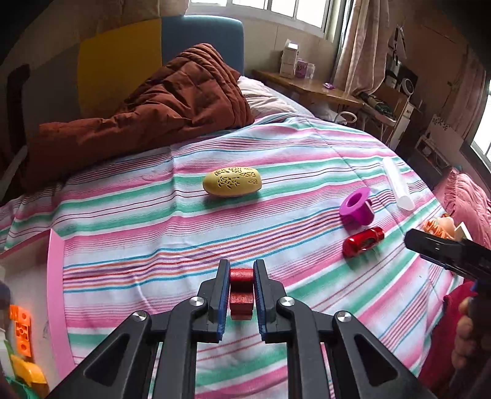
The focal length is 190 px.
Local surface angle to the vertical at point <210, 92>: 60 deg
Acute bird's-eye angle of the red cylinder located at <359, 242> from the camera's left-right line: 15 deg
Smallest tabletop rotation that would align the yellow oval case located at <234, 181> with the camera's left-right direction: 13 deg
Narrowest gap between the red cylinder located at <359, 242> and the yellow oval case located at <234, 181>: 12.3 cm
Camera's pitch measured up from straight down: 44 deg
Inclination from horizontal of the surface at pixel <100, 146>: 87 deg
